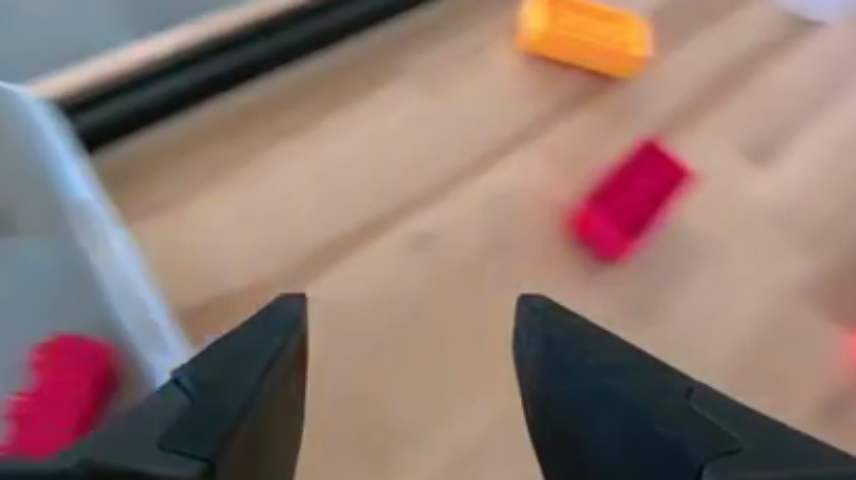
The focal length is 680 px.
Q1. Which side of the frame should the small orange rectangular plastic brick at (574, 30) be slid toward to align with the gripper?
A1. left

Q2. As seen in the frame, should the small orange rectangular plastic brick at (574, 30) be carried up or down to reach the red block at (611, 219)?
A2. down

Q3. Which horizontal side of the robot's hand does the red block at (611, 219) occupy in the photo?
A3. right

